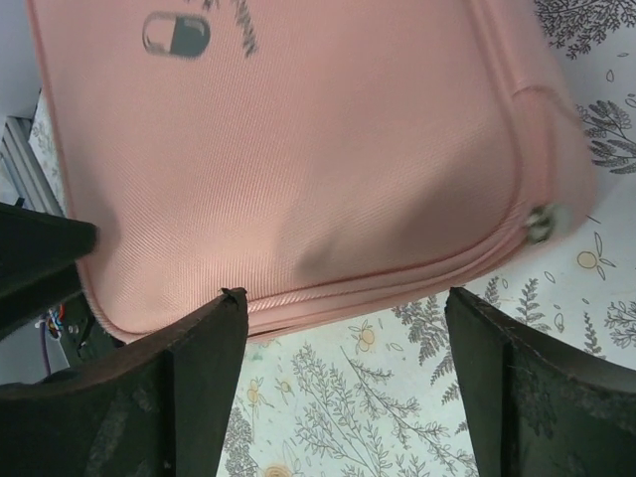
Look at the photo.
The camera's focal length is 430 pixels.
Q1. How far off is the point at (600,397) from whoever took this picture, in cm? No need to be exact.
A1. approx. 6 cm

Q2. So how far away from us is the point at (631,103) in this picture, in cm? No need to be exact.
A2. approx. 18 cm

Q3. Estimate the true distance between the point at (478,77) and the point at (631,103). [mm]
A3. approx. 93 mm

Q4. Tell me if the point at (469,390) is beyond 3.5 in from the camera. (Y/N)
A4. Y

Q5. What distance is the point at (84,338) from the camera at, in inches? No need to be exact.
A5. approx. 22 in

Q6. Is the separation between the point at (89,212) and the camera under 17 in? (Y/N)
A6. Y

